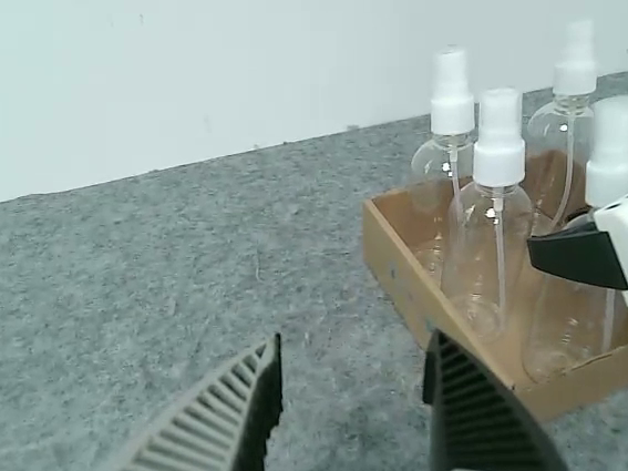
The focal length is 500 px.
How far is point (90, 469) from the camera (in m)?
0.231
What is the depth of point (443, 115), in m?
0.239
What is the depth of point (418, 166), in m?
0.265
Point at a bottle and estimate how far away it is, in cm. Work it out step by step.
Location: (495, 219)
Edge pixels: (462, 206), (531, 222)
Size in the image = √((531 − 462)² + (222 − 206)²) = 71 px
Real size ≈ 3.5 cm
Depth = focal length × real size ÷ size in the image = 500 × 3.5 ÷ 71 = 24.6 cm
